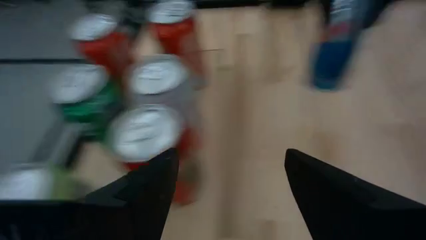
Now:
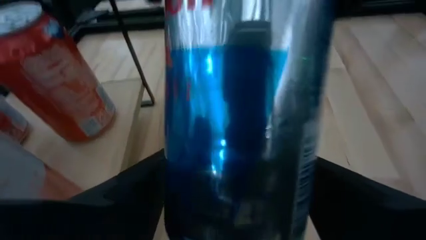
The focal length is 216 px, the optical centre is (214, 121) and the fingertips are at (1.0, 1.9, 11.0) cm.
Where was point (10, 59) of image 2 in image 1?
[176, 36]
